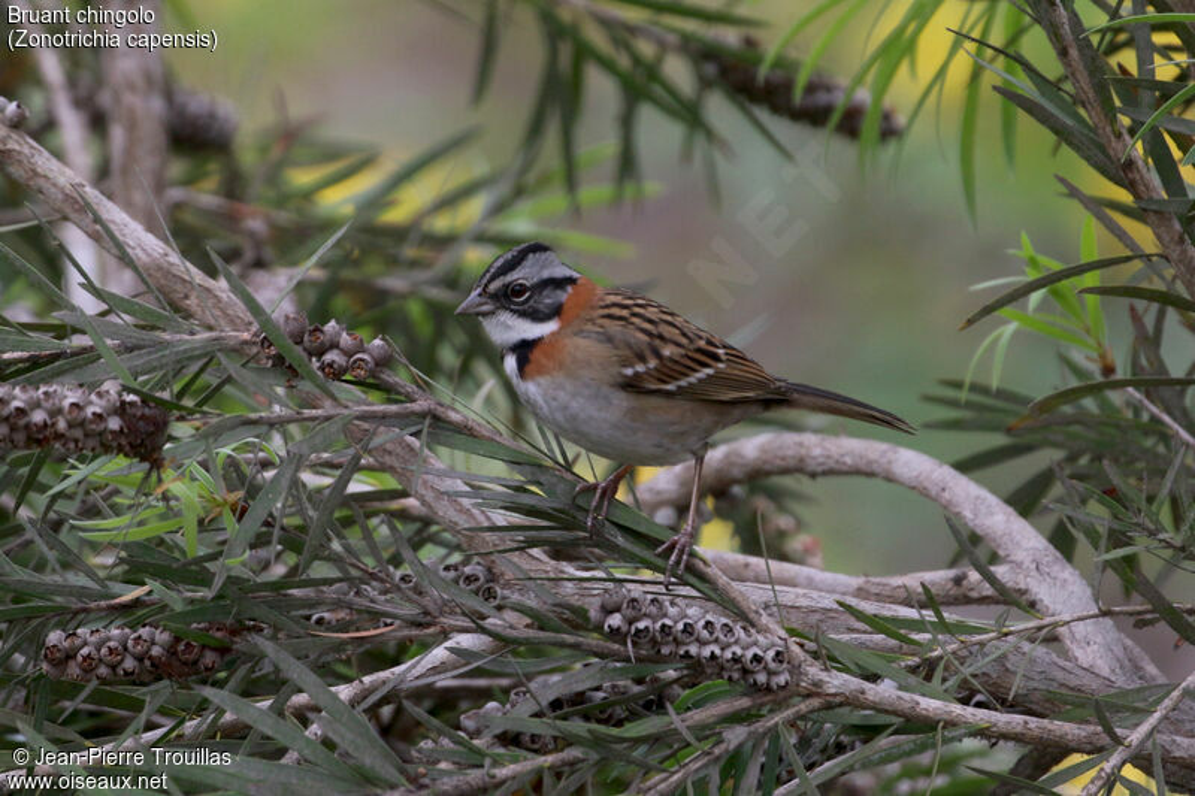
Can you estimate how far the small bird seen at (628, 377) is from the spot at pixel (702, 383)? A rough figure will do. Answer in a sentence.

The distance is about 3 centimeters.

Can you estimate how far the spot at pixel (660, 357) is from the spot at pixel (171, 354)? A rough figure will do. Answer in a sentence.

The distance is about 22 centimeters.

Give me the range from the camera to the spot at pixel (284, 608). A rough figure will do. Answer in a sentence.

The camera is 38 centimeters from the spot at pixel (284, 608).

